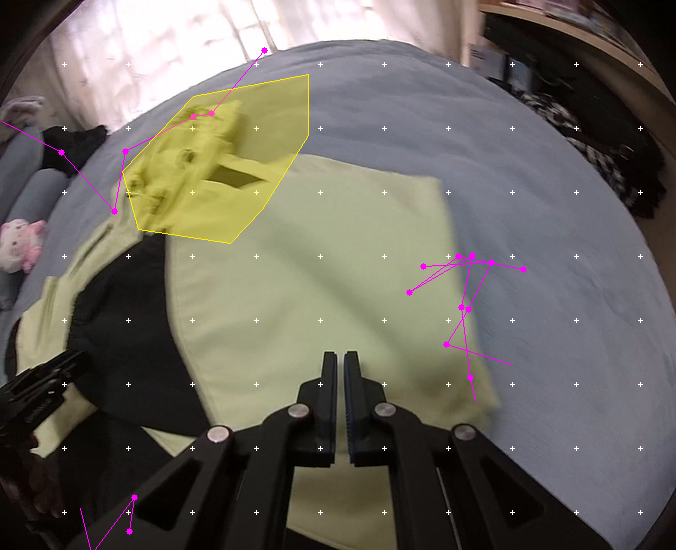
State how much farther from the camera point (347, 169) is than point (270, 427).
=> 6.3 in
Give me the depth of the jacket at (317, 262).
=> 6.8 in
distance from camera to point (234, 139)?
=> 12.0 in
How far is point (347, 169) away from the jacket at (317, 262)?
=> 4.4 in
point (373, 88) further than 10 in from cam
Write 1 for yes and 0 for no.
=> 1
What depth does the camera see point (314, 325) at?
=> 5.9 in
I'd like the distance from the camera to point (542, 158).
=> 8.5 in
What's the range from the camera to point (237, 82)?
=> 19.6 in
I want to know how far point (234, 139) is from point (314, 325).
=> 12.4 in
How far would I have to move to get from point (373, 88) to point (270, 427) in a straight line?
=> 18.9 in
